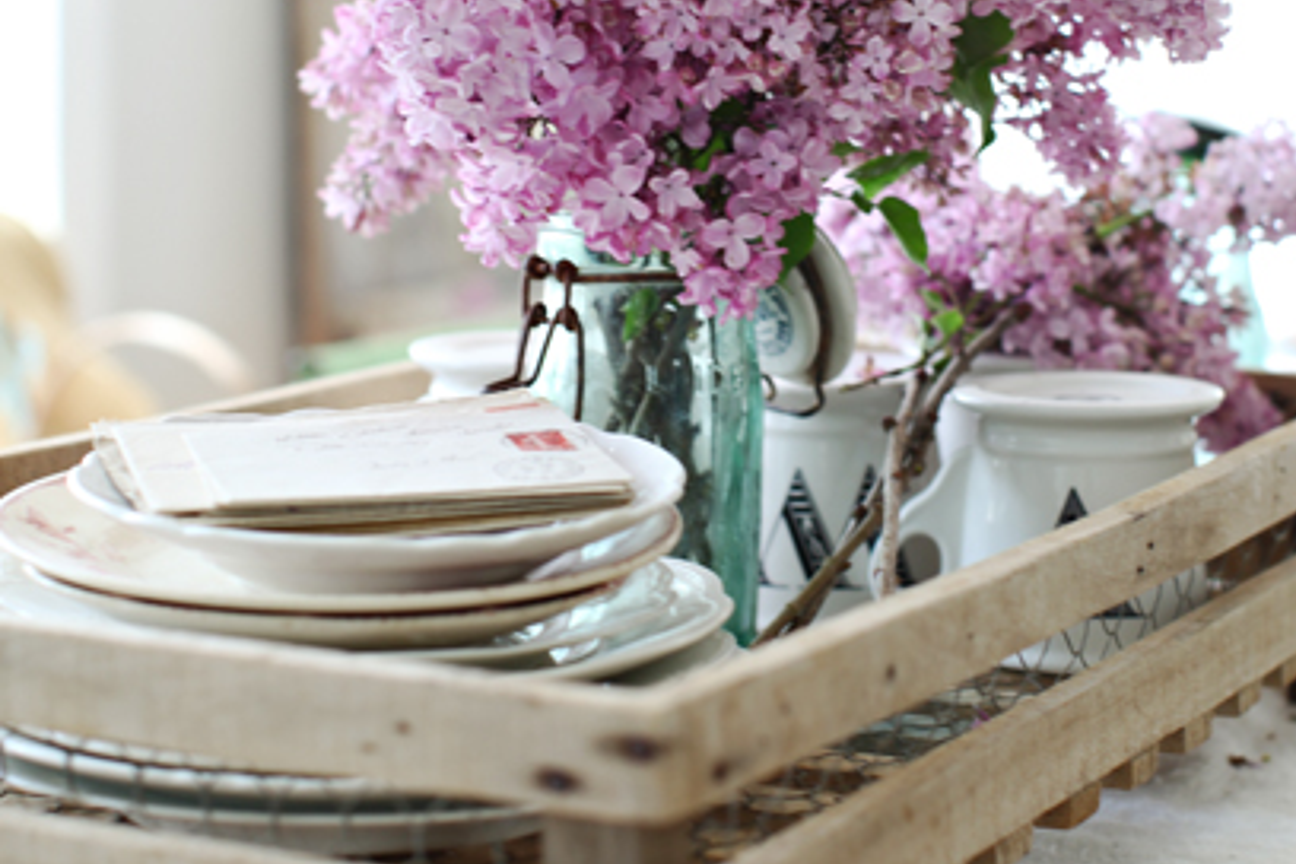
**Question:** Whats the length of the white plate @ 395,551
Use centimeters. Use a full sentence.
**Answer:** Measured end to end, the white plate @ 395,551 is approximately 21.2 cm.

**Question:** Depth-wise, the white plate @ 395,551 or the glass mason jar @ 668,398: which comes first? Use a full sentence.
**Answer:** Between the white plate @ 395,551 and the glass mason jar @ 668,398, the lens is nearest to the white plate.

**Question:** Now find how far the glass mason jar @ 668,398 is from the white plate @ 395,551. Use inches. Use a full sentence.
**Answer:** Taking depth into account, the white plate @ 395,551 and the glass mason jar @ 668,398 are 9.7 in apart.

